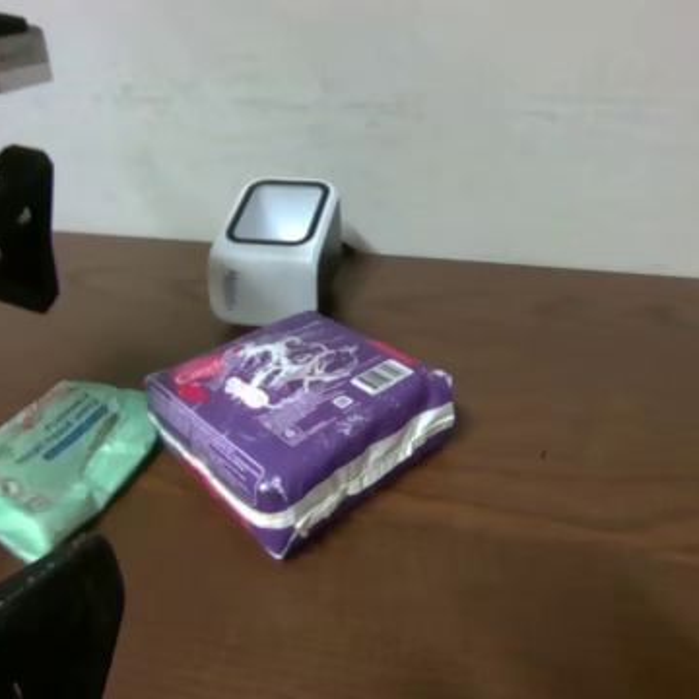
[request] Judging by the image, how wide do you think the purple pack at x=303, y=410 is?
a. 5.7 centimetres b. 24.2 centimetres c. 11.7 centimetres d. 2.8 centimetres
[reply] c. 11.7 centimetres
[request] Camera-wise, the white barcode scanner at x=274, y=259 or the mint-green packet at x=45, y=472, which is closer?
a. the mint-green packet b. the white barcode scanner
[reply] a. the mint-green packet
